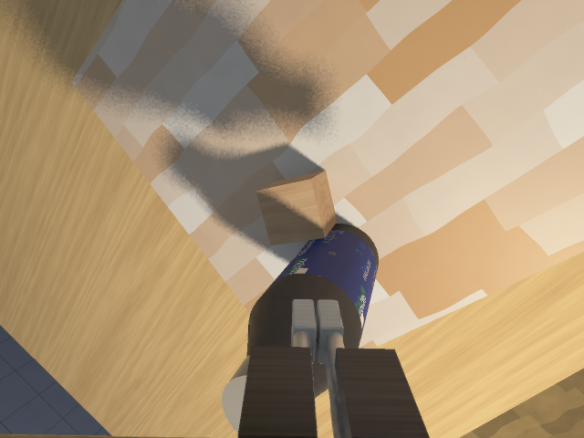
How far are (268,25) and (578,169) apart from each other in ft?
0.65

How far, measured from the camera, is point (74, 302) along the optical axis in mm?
353

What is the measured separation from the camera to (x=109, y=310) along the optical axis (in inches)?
13.33

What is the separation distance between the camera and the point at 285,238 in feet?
0.69

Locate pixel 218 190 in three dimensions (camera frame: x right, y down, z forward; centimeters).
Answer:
(-5.6, -2.2, 25.8)

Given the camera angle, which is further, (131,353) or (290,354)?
(131,353)

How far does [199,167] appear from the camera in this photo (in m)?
0.26

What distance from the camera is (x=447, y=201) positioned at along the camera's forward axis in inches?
8.13

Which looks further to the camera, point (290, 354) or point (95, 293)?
point (95, 293)

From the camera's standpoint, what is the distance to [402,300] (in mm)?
233

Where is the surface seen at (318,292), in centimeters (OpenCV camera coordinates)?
(1.1, 3.1, 14.3)

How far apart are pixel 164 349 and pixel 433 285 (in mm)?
255

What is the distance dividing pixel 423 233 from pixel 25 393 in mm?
586

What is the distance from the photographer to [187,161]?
260 mm

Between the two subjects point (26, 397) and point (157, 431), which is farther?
point (26, 397)

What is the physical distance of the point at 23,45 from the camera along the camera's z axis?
11.14 inches

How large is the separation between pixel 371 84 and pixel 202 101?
120 mm
